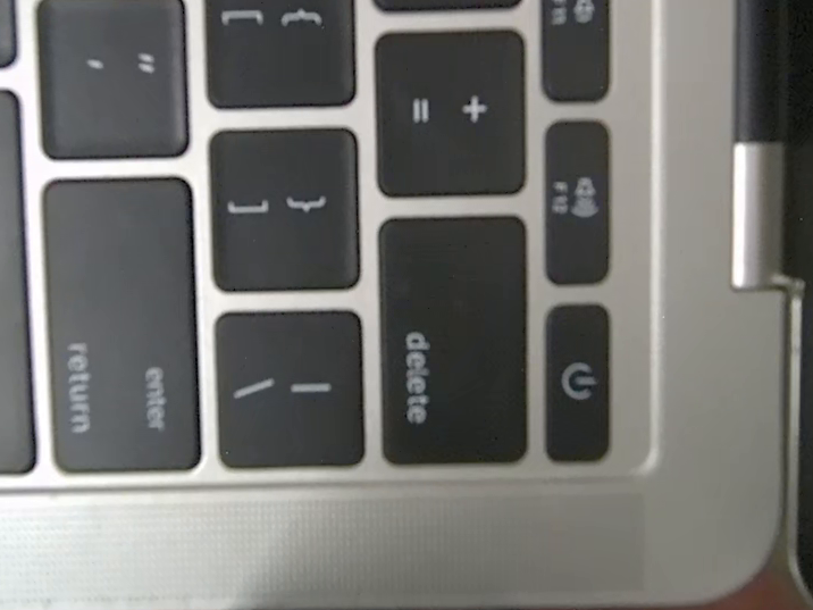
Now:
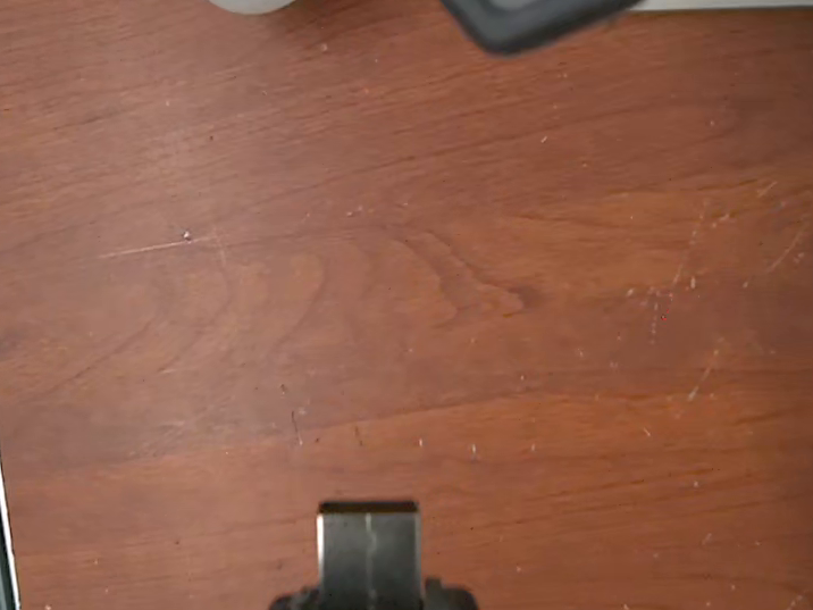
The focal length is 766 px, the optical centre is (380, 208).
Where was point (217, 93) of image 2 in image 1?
out of view
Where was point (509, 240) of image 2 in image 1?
out of view
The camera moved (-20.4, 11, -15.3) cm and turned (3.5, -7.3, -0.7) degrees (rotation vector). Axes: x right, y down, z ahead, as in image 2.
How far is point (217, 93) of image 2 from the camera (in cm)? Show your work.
In image 1: out of view, so can't triangulate
Depth ≈ 27.9 cm
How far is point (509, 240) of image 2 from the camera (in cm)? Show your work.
In image 1: out of view, so can't triangulate
Depth ≈ 26.8 cm
